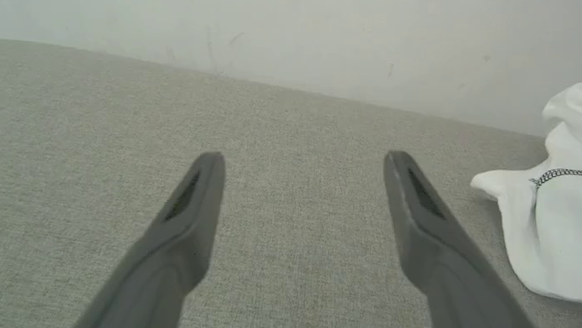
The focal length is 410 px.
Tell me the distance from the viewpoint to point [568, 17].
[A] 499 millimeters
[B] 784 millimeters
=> A
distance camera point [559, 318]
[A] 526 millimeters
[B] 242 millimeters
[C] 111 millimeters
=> B
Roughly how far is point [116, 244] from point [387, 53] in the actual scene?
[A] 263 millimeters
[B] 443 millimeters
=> B
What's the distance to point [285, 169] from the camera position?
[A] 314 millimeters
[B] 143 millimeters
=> A
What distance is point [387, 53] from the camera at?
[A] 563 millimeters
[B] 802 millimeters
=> A
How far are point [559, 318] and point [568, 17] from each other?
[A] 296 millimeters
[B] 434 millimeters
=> B
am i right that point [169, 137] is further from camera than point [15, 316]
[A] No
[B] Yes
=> B
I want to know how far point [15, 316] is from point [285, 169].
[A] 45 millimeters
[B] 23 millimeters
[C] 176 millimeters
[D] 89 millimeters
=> C
